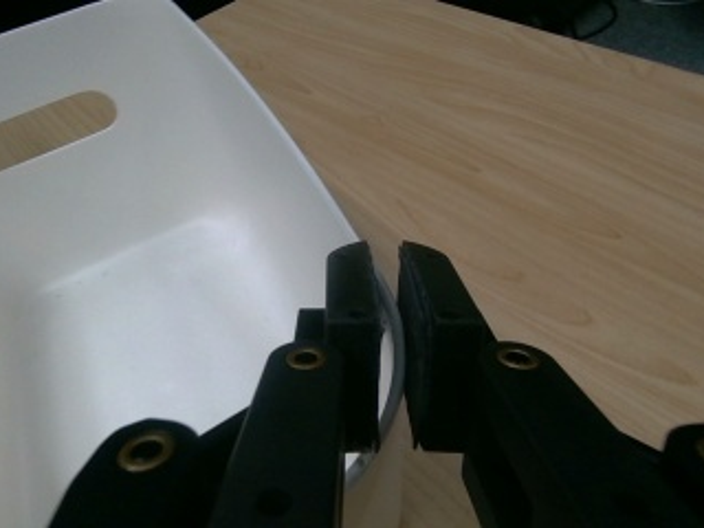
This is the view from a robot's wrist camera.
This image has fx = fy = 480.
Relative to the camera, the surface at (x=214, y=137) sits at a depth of 0.281 m.
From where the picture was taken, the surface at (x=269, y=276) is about 0.280 m away.
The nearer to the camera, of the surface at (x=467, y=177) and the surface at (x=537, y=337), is the surface at (x=537, y=337).
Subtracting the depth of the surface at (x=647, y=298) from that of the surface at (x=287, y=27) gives 0.252 m.
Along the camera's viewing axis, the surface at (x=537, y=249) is 0.289 m out.
